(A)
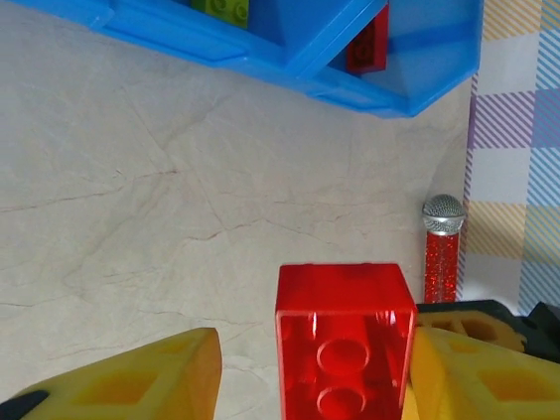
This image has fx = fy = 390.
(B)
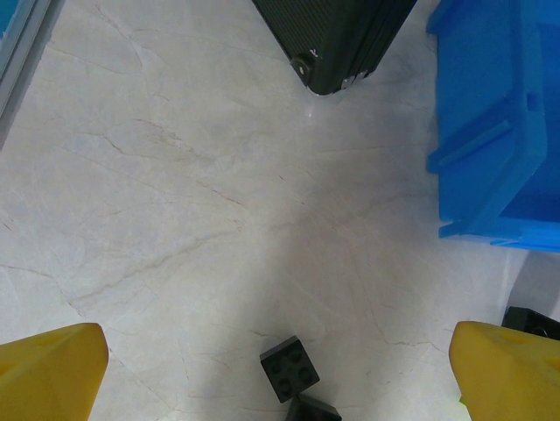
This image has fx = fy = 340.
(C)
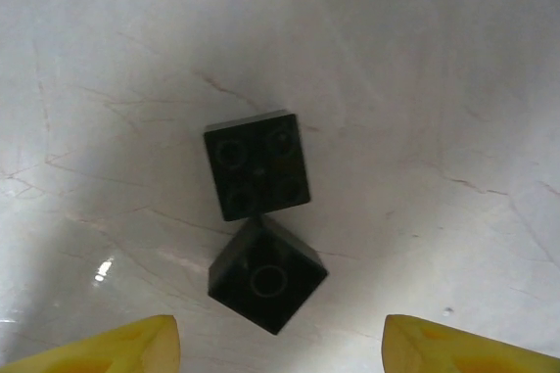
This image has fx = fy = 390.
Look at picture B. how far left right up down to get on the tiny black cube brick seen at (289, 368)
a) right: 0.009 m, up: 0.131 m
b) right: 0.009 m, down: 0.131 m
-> b) right: 0.009 m, down: 0.131 m
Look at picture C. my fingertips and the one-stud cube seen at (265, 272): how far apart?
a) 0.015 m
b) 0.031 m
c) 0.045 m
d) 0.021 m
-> c) 0.045 m
